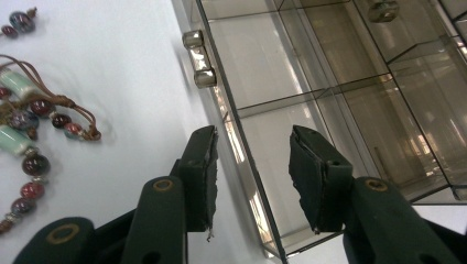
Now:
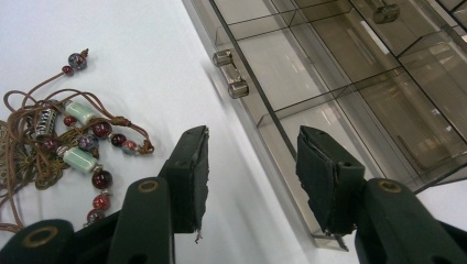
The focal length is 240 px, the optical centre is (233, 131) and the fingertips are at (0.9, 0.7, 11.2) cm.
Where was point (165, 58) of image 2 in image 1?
[131, 31]
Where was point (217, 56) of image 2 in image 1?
[187, 37]
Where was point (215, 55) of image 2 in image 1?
[185, 35]
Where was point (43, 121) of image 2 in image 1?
out of view
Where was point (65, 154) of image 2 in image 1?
out of view
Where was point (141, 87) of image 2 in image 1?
[98, 62]
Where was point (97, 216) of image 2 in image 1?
[24, 206]
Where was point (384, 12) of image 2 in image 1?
[381, 9]
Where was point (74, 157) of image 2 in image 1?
[2, 137]
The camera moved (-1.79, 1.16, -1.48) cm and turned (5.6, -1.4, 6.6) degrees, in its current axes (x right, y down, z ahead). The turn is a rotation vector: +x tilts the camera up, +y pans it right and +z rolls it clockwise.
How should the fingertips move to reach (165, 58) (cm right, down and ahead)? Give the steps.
In image 1: (131, 31)
Lens distortion: small
Without the rotation = (131, 31) rotated by (-5.6, 1.4, -6.6) degrees = (132, 70)
Parallax in x = 132 − 165 = -33 px
Pixels from centre = 132 − 233 = -101 px
Depth = (focal length × move right − pixels from centre × move ahead) ÷ parallax = (240 × (-1.79) − (-101) × (-1.48)) ÷ (-33) = (-429.6 − 149.48) ÷ (-33) = -579.08 ÷ (-33) = 17.5 cm
Right of the camera = (x − centre x) × depth ÷ focal length = (165 − 233) × 17.5 ÷ 240 = -5.0 cm
Down from the camera = (y − centre y) × depth ÷ focal length = (58 − 131) × 17.5 ÷ 240 = -5.3 cm
Offset = (right, down, depth) − fingertips = (-5.0, -5.3, 17.5) − (0.9, 0.7, 11.2) = (-5.9, -6.0, 6.3) cm
Between the fingers? no
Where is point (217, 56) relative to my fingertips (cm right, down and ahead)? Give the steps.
In image 1: (187, 37)
Lens distortion: small
Without the rotation = (187, 37) rotated by (-5.6, 1.4, -6.6) degrees = (186, 69)
Parallax in x = 186 − 217 = -31 px
Pixels from centre = 186 − 233 = -47 px
Depth = (focal length × move right − pixels from centre × move ahead) ÷ parallax = (240 × (-1.79) − (-47) × (-1.48)) ÷ (-31) = (-429.6 − 69.56) ÷ (-31) = -499.16 ÷ (-31) = 16.1 cm
Right of the camera = (x − centre x) × depth ÷ focal length = (217 − 233) × 16.1 ÷ 240 = -1.1 cm
Down from the camera = (y − centre y) × depth ÷ focal length = (56 − 131) × 16.1 ÷ 240 = -5.0 cm
Offset = (right, down, depth) − fingertips = (-1.1, -5.0, 16.1) − (0.9, 0.7, 11.2) = (-2.0, -5.7, 4.9) cm
Between the fingers? no
